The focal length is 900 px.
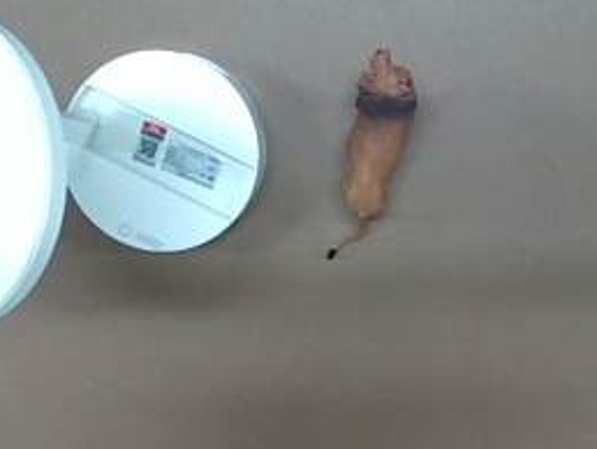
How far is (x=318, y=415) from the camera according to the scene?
22.66 inches

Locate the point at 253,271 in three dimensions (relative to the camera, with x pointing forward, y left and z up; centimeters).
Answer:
(56.5, 2.8, -3.0)

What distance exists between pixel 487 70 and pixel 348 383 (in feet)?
0.69

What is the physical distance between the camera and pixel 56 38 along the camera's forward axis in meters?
0.55

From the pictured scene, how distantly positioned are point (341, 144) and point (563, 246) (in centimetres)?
14.9

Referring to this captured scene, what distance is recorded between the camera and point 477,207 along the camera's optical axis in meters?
0.55

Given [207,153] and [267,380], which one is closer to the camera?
[207,153]

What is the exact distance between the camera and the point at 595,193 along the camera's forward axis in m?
0.54

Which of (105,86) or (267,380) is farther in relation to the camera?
(267,380)

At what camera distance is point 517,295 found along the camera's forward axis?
1.812ft

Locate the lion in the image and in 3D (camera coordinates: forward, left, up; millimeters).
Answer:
(376, 137), at (489, -42, 46)

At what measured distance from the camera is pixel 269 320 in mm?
569

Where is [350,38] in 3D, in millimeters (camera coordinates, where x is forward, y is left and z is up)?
(537, -31, 110)

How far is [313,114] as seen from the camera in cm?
54.6

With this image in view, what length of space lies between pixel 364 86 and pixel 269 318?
170mm

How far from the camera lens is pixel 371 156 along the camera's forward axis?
49.5 cm

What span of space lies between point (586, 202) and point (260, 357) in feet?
0.73
